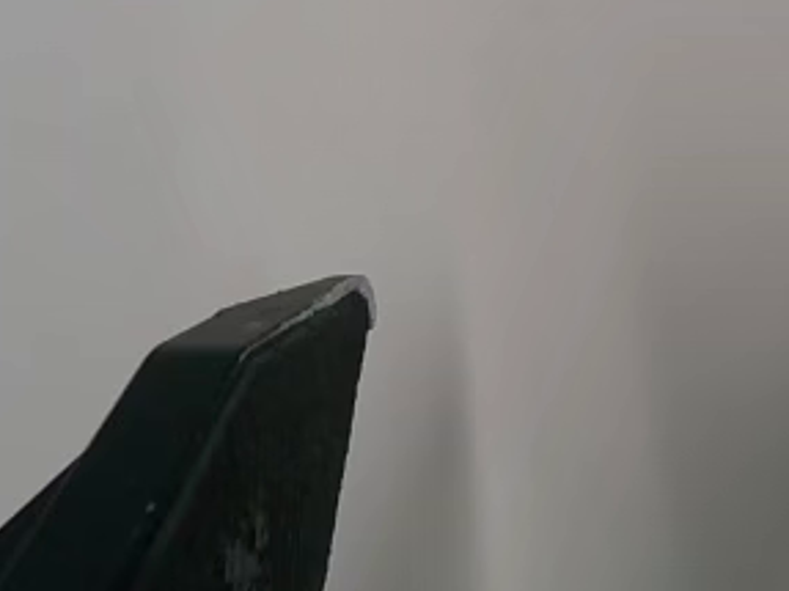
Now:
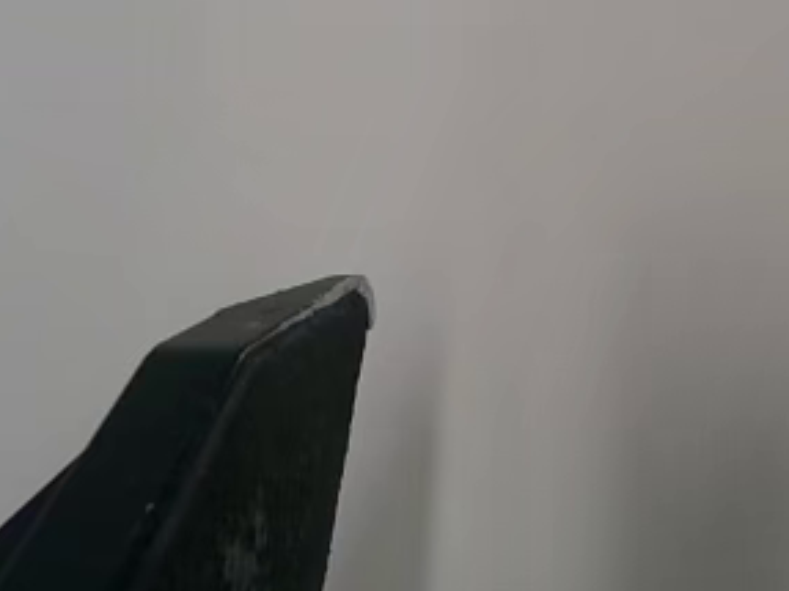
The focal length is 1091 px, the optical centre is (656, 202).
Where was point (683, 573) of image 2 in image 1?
out of view
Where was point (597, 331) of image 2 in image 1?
[749, 425]
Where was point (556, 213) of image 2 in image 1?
[682, 303]
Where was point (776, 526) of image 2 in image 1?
out of view
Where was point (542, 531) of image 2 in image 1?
out of view
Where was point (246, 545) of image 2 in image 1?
on the gripper
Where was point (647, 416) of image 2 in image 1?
out of view
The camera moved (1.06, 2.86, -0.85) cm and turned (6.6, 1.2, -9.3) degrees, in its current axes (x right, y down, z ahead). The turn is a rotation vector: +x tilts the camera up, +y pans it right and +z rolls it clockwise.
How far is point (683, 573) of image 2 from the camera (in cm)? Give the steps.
In image 1: out of view, so can't triangulate
Depth ≈ 13.1 cm
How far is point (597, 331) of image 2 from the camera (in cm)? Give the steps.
In image 1: (749, 425)
Lens distortion: small
Without the rotation = (749, 425) rotated by (-6.6, -1.2, 9.3) degrees = (680, 570)
Parallax in y = 570 − 331 = 239 px
Pixels from centre = 570 − 202 = 368 px
Depth = (focal length × move down − pixels from centre × move ahead) / parallax = (1091 × 2.86 − 368 × (-0.85)) / 239 = (3120.26 − (-312.8)) / 239 = 3433.06 / 239 = 14.4 cm
